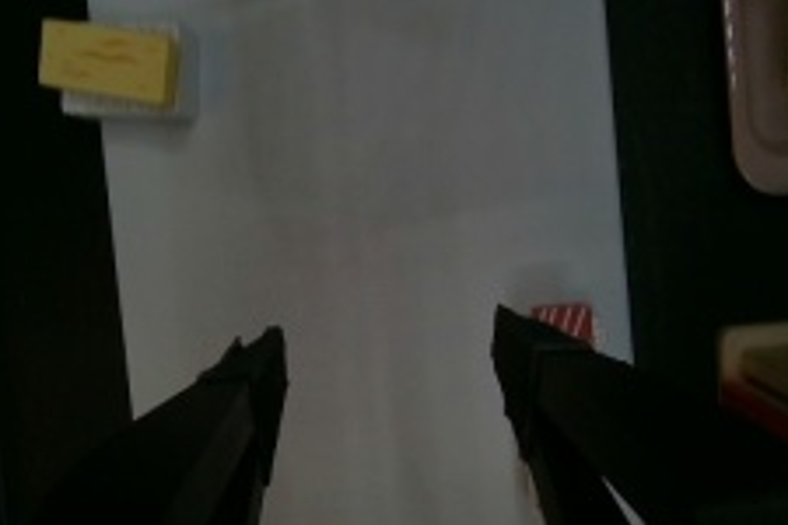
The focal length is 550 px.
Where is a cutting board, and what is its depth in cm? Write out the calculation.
Pixel: (351, 148)
Edge pixels: (115, 279), (621, 237)
Span in pixels = sqrt((621 - 115)^2 + (279 - 237)^2) = 508 px
True span: about 27.3 cm
Distance from the camera = focal length * true span / span in pixels = 550 * 27.3 / 508 = 29.6 cm
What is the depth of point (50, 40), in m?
0.290
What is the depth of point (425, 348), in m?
0.286
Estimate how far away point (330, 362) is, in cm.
29.5
